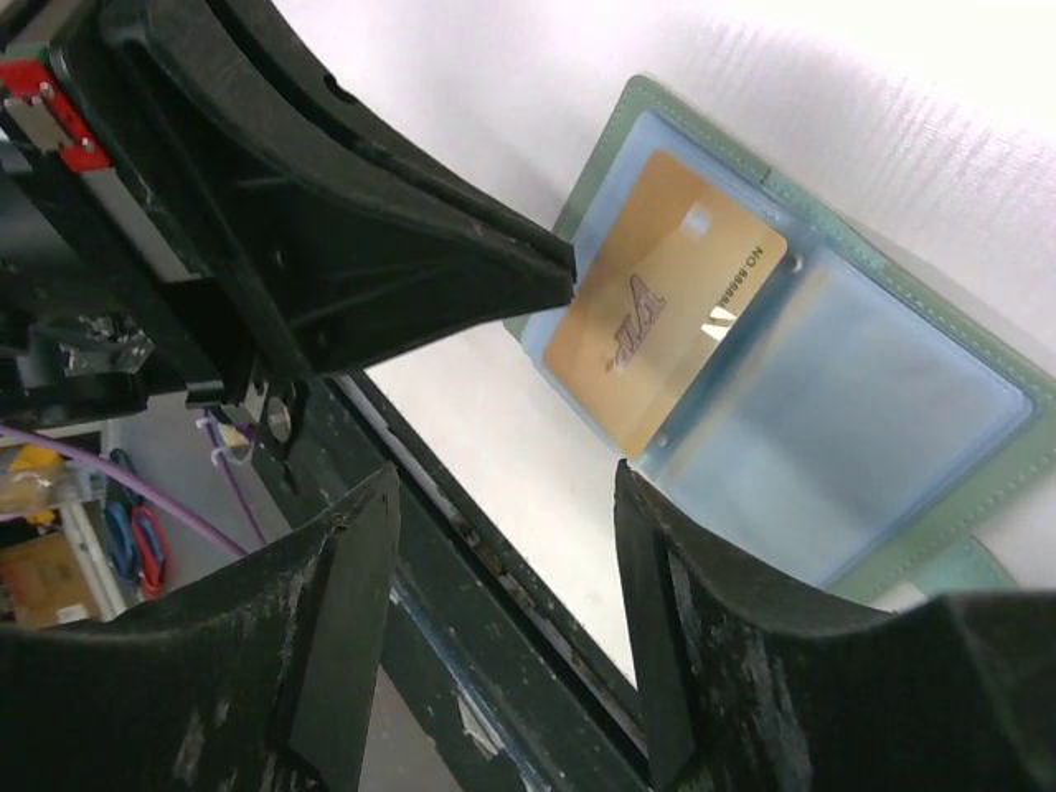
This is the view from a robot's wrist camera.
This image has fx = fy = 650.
true length of the tan-gold credit card:
0.08 m
the tan-gold credit card z-depth:
0.19 m
